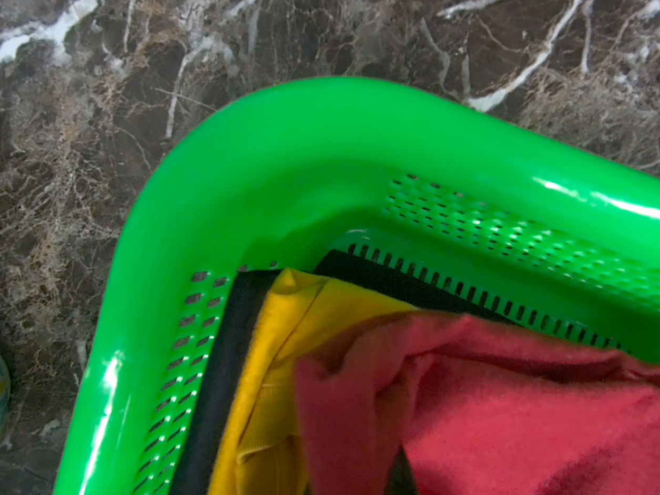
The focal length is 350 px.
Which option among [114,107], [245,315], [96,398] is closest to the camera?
[96,398]

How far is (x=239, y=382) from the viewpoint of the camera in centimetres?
12.3

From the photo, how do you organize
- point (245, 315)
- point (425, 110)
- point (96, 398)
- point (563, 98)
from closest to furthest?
point (425, 110) → point (96, 398) → point (245, 315) → point (563, 98)

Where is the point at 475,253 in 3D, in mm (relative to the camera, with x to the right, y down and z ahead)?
(73, 3, 172)

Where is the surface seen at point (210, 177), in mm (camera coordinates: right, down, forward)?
(-32, -18, 100)

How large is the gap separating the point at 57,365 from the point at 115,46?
0.579 feet

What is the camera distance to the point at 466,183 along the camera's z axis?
9.1 cm

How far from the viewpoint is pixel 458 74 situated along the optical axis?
6.73 inches

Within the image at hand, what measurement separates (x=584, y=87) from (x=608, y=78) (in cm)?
1.2

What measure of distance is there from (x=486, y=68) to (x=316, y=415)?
0.17 meters

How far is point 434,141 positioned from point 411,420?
7.8 cm

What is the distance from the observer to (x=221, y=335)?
135 millimetres

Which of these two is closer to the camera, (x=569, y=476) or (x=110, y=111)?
(x=569, y=476)

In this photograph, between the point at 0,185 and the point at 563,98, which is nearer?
the point at 563,98

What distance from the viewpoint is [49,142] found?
212 mm

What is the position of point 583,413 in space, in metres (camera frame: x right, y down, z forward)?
(0.086, 0.052, 0.115)

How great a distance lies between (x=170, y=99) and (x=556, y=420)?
0.732 ft

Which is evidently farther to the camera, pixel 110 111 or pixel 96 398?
pixel 110 111

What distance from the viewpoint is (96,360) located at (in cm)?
10.7

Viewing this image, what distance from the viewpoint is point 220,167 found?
99mm

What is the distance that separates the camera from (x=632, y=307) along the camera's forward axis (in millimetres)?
159

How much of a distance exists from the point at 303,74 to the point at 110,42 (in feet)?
0.35

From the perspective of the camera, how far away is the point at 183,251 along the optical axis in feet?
0.35
